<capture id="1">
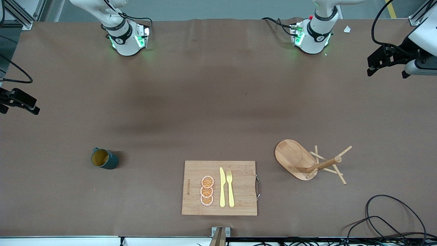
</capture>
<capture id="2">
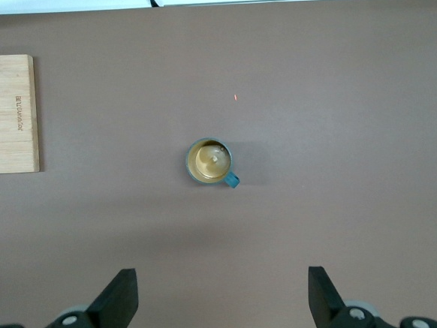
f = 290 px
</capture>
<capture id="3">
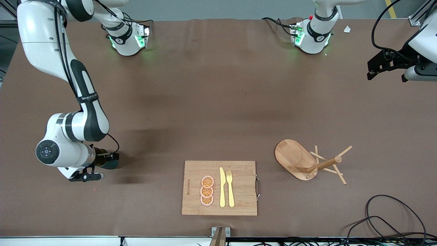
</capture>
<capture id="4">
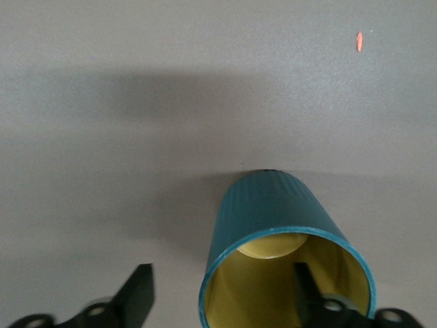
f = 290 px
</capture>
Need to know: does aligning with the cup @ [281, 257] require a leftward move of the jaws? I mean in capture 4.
No
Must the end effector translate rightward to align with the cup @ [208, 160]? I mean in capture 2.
No
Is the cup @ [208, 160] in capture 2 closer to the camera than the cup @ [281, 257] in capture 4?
No
